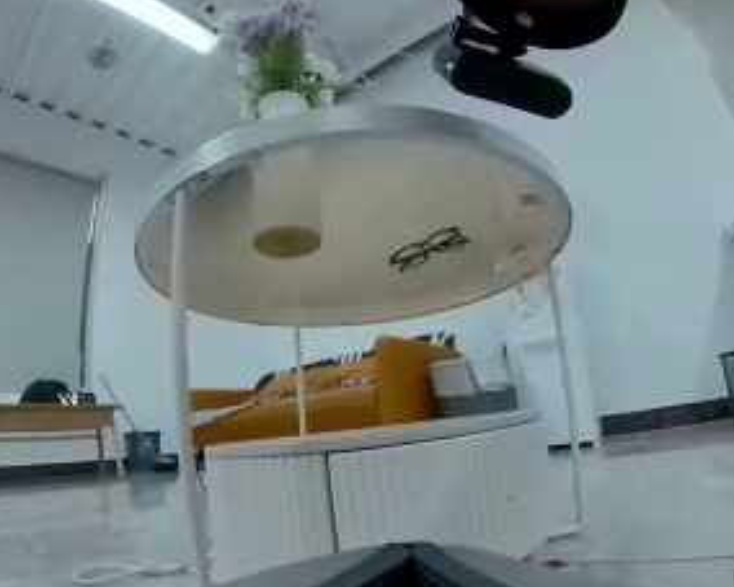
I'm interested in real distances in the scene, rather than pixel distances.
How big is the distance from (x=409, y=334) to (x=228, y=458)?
1.925 meters

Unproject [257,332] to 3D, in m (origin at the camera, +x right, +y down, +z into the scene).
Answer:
(-0.896, 0.304, 3.132)

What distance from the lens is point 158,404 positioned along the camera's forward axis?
10.139ft

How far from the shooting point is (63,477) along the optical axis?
2219mm

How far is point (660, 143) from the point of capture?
1609mm

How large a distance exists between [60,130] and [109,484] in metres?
3.039

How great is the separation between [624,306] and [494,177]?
161.0 cm

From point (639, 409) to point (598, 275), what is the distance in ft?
2.158

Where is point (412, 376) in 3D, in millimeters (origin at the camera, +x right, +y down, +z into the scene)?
(186, 343, 1585)

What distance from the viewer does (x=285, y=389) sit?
7.376 feet

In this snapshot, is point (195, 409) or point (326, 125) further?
point (195, 409)

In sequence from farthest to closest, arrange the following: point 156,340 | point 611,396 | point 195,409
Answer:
point 156,340
point 195,409
point 611,396

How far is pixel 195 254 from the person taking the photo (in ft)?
1.523

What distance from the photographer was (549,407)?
1422 millimetres

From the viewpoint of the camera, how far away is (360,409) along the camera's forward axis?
151.8cm

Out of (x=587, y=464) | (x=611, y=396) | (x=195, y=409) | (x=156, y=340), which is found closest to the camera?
(x=587, y=464)

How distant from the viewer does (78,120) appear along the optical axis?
3.046 m

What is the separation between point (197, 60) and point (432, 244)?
10.265 feet

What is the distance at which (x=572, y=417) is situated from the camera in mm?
522

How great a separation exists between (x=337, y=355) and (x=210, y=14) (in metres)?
2.489

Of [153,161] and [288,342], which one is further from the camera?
[153,161]

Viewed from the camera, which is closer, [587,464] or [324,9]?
[587,464]

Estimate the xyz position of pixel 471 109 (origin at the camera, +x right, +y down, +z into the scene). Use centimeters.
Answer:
(63.1, -115.9, 231.5)
